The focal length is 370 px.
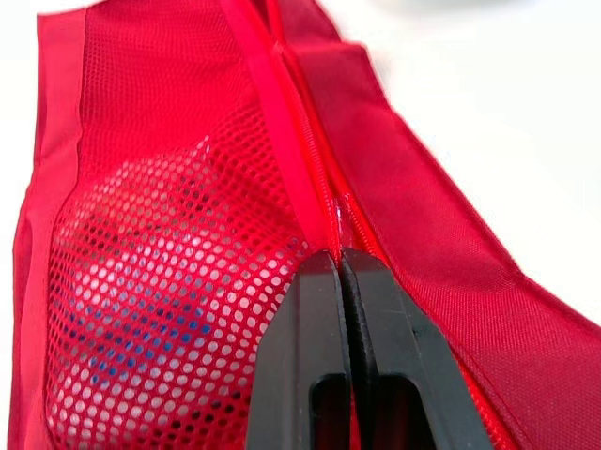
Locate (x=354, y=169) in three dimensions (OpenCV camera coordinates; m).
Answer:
(0.018, -0.021, 0.127)

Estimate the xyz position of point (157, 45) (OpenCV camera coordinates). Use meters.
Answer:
(-0.071, -0.090, 0.178)

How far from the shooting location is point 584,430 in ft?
0.28

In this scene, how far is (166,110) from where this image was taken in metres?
0.16

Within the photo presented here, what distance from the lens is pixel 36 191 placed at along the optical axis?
0.15 meters

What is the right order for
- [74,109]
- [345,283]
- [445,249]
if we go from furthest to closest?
[74,109]
[445,249]
[345,283]

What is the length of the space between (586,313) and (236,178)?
0.11 metres

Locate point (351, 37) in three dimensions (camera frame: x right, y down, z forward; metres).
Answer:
(0.025, -0.098, 0.185)

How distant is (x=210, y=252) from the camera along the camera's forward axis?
0.10 metres

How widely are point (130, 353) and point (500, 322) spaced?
0.10 meters

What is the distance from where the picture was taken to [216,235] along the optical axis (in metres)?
0.11

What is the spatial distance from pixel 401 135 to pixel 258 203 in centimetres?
6.5

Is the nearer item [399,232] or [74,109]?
[399,232]

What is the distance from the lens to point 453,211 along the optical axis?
0.12 meters

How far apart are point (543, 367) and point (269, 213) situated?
8.4 centimetres

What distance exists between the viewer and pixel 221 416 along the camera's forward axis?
9.0cm

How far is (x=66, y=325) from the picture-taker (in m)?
0.10

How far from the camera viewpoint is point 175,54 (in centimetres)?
17.3

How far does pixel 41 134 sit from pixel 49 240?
78 millimetres

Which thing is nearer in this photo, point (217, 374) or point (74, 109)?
point (217, 374)

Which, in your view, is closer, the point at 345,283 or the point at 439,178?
the point at 345,283

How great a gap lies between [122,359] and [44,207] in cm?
8.3

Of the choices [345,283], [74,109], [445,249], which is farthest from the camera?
[74,109]
